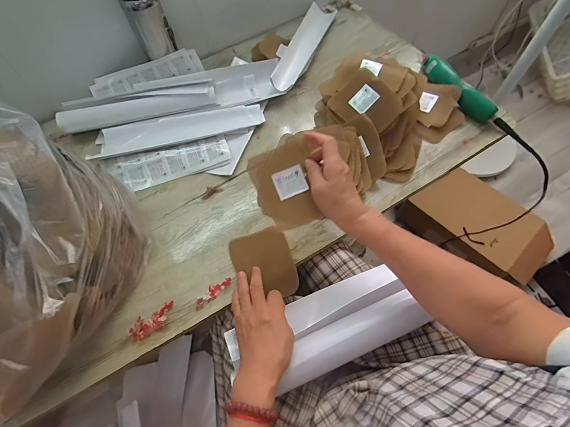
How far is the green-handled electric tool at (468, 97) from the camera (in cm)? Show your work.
Edges: (424, 60), (492, 118)
Physical size across the view ≈ 19.0 cm
Size in pixels = √((492 − 424)² + (118 − 60)²) = 89 px
Focal length ≈ 300 px
Distance = focal length × physical size ÷ size in pixels = 300 × 19.0 ÷ 89 = 64.0 cm
